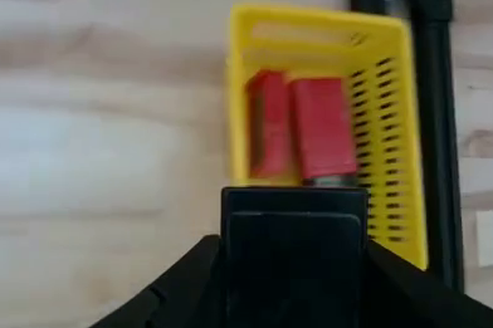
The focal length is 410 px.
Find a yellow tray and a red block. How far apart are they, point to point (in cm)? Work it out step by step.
Yellow tray: pixel (310, 43), depth ≈ 25.1 cm
Red block: pixel (327, 150), depth ≈ 24.8 cm
Gap across the image ≈ 6.7 cm
Depth gap = 25.1 - 24.8 = 0.3 cm
Distance = √(gap across the image² + depth gap²) = √(6.7² + 0.3²) = 6.7 cm
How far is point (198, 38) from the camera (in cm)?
26.3
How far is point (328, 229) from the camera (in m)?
0.094
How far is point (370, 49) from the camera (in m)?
0.263
